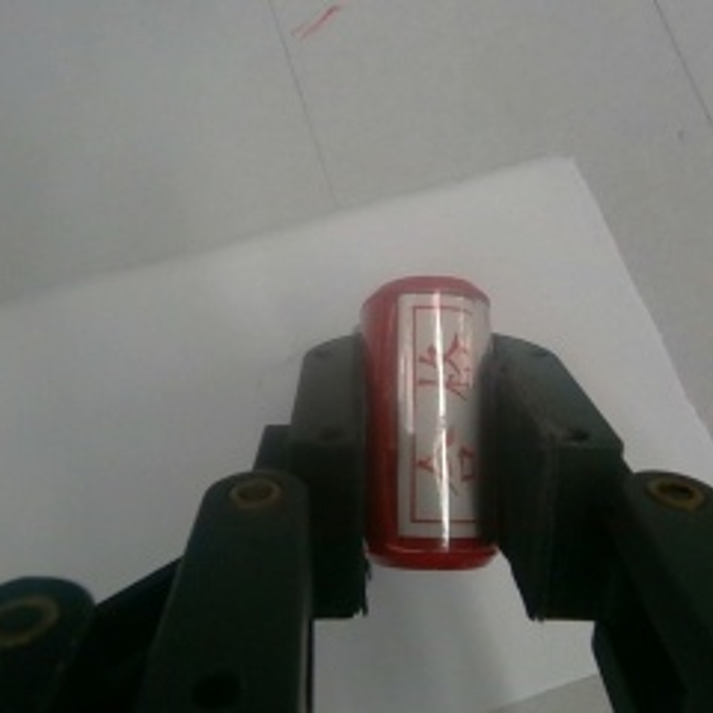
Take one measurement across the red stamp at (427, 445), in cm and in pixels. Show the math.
True size ≈ 4.0 cm
Endpoints: (425, 277), (429, 568)
Apparent size = sqrt((429 - 425)^2 + (568 - 277)^2) = 291 px
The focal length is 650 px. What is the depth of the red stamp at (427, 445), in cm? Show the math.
Depth = focal length * true size / apparent size = 650 * 4.0 / 291 = 8.9 cm
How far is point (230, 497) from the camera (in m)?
0.070
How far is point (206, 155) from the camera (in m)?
0.147
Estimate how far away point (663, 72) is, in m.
0.155
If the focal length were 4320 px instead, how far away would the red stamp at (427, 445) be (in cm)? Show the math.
Depth = focal length * true size / apparent size = 4320 * 4.0 / 291 = 59.4 cm
